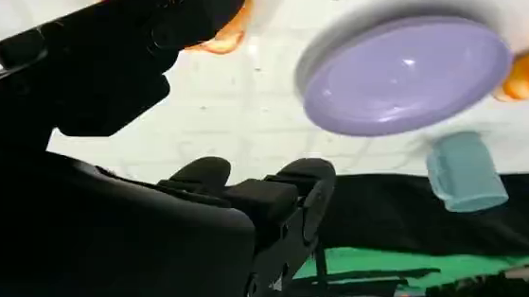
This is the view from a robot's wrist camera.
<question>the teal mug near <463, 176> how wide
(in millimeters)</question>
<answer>87 millimeters</answer>
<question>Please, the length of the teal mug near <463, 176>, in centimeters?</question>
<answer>12.2 centimeters</answer>
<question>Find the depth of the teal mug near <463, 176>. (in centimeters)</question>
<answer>50.2 centimeters</answer>
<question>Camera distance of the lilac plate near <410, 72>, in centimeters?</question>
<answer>37.2 centimeters</answer>
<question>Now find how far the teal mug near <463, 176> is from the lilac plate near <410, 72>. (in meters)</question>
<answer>0.216 meters</answer>
